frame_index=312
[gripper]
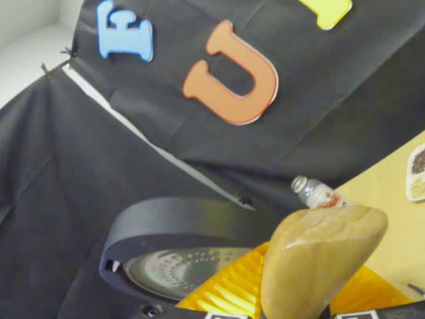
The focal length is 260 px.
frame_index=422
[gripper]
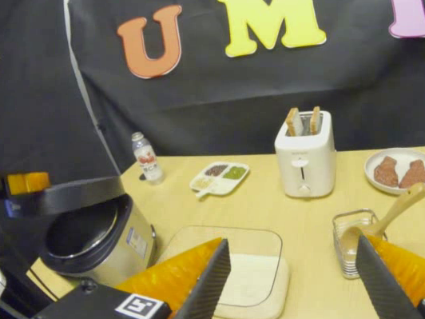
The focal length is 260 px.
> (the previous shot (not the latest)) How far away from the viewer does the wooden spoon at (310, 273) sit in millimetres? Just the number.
63
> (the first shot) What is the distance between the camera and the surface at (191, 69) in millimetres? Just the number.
814
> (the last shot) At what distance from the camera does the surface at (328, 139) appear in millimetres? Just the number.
525
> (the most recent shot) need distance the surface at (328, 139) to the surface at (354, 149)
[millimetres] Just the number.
378
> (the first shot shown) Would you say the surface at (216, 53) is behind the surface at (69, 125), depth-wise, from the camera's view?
No.
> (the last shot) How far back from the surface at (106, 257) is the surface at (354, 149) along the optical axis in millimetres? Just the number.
453
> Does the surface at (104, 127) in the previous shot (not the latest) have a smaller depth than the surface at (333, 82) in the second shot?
No.
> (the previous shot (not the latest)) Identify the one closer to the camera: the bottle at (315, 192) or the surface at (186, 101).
bottle at (315, 192)
